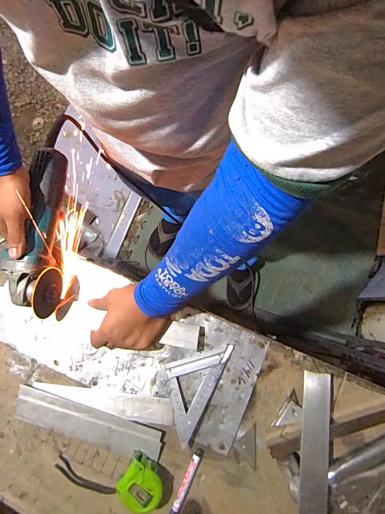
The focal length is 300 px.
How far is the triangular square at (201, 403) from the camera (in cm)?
47.8
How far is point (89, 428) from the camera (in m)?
0.467
